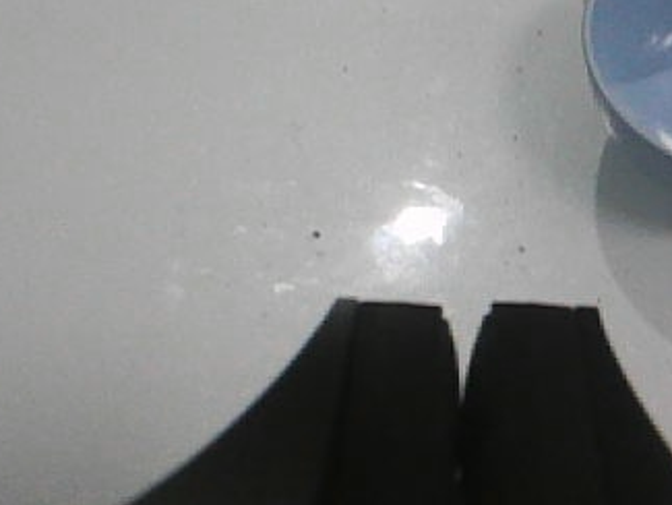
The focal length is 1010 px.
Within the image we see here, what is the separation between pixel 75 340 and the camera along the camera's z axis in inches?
15.13

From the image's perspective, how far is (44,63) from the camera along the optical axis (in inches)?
17.98

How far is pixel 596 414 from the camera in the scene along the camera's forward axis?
0.305 ft

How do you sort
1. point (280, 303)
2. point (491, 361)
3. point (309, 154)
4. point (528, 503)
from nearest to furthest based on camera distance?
1. point (528, 503)
2. point (491, 361)
3. point (280, 303)
4. point (309, 154)

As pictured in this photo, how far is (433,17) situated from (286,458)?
1.247 ft

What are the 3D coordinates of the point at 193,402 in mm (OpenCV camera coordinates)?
(-48, 51, 365)

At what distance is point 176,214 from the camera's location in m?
0.407

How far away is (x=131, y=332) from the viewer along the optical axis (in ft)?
1.257

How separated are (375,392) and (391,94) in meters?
0.335

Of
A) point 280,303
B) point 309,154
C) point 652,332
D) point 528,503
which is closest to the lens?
point 528,503

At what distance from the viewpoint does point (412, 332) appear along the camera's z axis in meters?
0.108

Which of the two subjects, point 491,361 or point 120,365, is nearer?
point 491,361

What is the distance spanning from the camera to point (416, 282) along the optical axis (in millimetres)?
377

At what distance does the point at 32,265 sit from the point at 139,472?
96mm

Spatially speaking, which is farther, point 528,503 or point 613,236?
point 613,236

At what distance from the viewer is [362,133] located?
0.414m

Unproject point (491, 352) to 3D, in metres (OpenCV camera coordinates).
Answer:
(0.016, 0.010, 0.105)

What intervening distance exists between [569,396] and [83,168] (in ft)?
1.159

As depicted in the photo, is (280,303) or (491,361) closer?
(491,361)

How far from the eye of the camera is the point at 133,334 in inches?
15.05

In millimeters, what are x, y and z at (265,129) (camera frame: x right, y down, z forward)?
(-29, -51, 422)

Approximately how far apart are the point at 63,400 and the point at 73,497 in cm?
3.5
